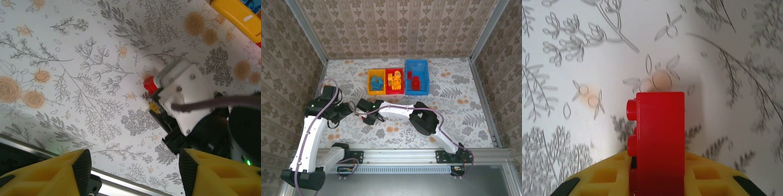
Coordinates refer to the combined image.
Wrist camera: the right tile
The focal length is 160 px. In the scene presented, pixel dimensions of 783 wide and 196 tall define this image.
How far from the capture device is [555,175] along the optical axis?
99 millimetres

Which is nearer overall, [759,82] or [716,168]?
[716,168]

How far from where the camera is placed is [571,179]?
6.2cm

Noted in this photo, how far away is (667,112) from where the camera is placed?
0.201 feet

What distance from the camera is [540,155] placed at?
99mm

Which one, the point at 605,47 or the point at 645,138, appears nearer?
the point at 645,138

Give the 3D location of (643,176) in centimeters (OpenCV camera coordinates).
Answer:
(-0.4, 3.2, 6.3)

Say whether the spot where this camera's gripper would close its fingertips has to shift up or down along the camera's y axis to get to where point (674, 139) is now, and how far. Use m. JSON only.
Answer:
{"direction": "up", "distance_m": 0.020}

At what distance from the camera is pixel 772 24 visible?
9.4cm

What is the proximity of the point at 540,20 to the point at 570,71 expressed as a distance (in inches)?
1.38

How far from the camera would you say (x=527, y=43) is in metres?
0.10

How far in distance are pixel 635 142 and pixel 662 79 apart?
45 millimetres

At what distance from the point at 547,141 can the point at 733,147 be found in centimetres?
11.6

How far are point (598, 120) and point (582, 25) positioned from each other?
2.30 inches

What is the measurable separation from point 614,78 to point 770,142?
4.13 inches

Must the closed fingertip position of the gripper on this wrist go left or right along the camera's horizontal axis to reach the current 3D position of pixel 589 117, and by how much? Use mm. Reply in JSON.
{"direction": "left", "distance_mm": 40}

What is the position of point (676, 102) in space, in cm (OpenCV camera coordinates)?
(0.9, 0.2, 6.1)

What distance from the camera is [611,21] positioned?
3.71 inches

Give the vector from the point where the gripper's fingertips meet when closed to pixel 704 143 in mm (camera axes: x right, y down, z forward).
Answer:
(30, -7, 5)

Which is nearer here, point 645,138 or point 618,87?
point 645,138

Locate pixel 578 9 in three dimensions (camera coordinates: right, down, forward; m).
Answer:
(-0.045, -0.053, 0.094)

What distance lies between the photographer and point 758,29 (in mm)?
94

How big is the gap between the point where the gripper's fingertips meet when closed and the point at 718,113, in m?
0.05

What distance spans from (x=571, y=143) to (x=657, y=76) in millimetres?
67

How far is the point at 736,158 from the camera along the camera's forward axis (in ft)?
0.32
